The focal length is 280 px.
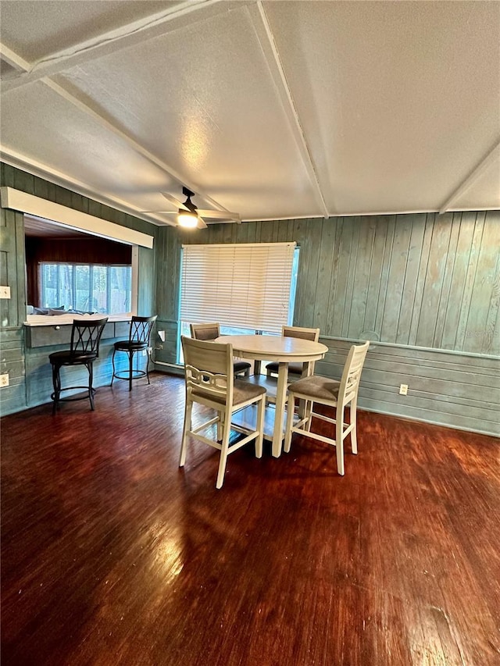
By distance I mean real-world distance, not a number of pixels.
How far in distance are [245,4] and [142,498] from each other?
2472 millimetres

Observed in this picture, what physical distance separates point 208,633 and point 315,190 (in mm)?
3108

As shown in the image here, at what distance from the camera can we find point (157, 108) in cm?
163

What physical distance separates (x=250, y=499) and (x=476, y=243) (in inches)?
136

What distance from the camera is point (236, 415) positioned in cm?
305

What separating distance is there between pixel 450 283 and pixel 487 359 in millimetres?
923

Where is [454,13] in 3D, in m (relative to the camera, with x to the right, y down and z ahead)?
(0.75, -1.18, 1.01)

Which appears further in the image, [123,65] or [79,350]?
[79,350]

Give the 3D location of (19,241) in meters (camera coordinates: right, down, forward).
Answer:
(-2.28, -0.91, 2.73)

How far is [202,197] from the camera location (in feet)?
10.1

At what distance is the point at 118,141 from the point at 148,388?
113 inches

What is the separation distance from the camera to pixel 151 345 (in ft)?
15.4

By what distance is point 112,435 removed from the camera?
253 cm

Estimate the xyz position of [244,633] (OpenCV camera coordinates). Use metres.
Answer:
(-0.02, 1.18, 1.08)

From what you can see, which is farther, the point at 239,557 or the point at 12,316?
the point at 12,316

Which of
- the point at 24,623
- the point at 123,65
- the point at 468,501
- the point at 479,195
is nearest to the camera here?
the point at 24,623

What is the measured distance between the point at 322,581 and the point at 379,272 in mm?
3101

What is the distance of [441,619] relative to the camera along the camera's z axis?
3.87 feet

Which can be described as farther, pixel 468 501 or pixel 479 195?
pixel 479 195

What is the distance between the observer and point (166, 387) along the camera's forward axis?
155 inches

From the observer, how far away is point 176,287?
14.9 feet

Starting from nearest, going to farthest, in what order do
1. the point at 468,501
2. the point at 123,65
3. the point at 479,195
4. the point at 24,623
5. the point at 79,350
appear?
the point at 24,623
the point at 123,65
the point at 468,501
the point at 479,195
the point at 79,350

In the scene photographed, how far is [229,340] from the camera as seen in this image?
2600 mm
